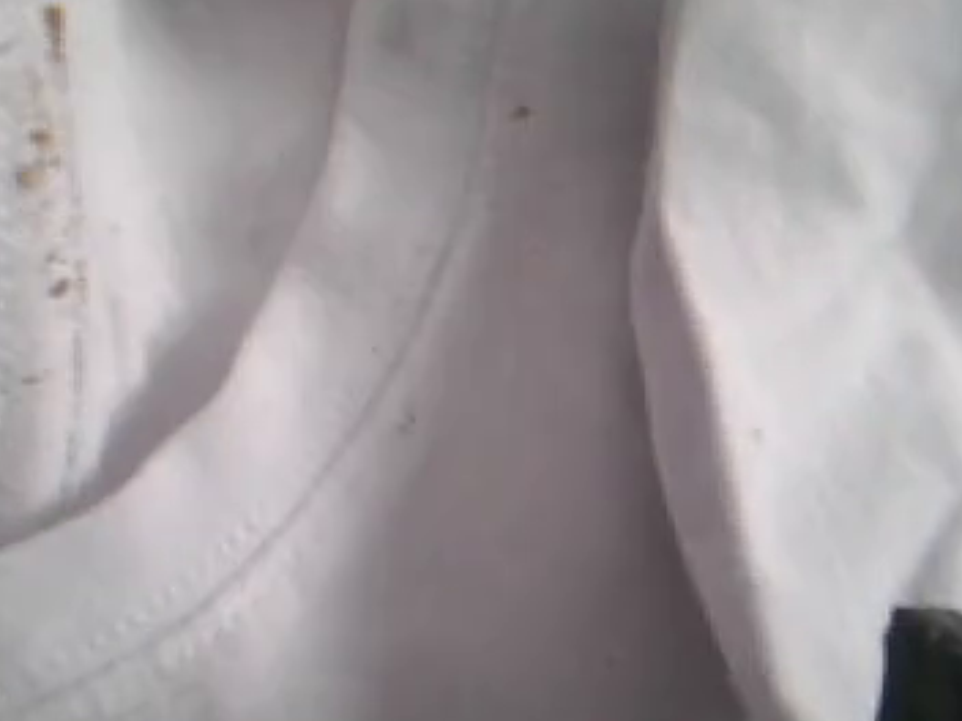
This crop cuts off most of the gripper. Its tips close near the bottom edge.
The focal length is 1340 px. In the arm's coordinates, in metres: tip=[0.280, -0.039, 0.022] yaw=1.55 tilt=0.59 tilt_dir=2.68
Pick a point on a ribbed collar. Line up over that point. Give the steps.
Ribbed collar: at (184, 580)
Spot straight below the gripper: (375, 707)
Error right in the picture ≈ -0.018 m
Error up in the picture ≈ 0.012 m
Picture right, in the arm's axes = (cos(yaw), sin(yaw)) = (cos(1.55), sin(1.55)) = (0.021, 1.000)
Picture up, in the arm's axes = (-sin(yaw), cos(yaw)) = (-1.000, 0.021)
Move = error right * picture right + error up * picture up = -0.018 * (0.021, 1.000) + 0.012 * (-1.000, 0.021) = (-0.012, -0.018) m
Goal = tip + move = (0.280, -0.039) + (-0.012, -0.018) = (0.268, -0.057) m
Length of the move = sqrt((-0.012)^2 + (-0.018)^2) = 0.022 m
Lined up before the move (within 0.02 m)? 0.022 >= 0.02, so no
